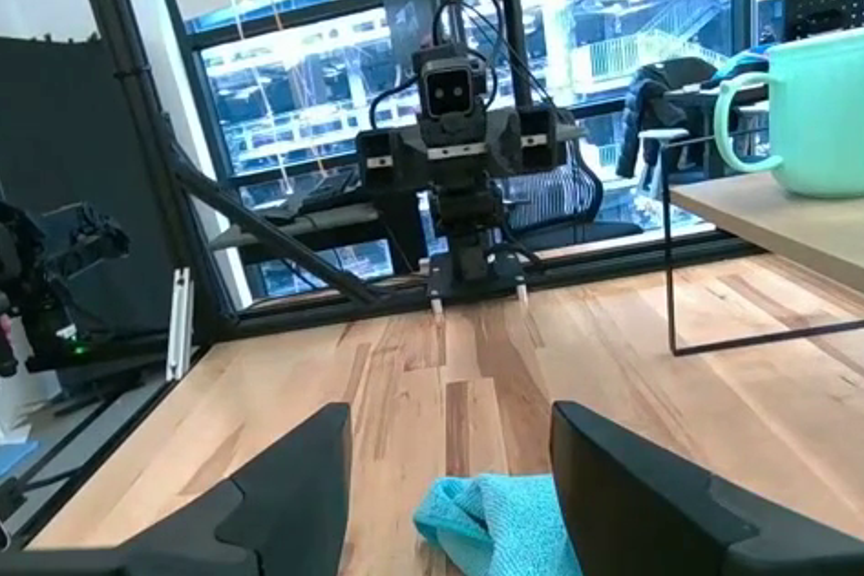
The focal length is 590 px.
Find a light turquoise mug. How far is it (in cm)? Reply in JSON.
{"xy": [835, 77], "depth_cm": 32.3}
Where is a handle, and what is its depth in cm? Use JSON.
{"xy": [758, 77], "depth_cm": 35.3}
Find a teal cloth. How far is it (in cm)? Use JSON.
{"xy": [486, 516], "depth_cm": 28.2}
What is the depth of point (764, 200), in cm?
39.2
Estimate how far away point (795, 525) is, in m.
0.063
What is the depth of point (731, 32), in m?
3.339
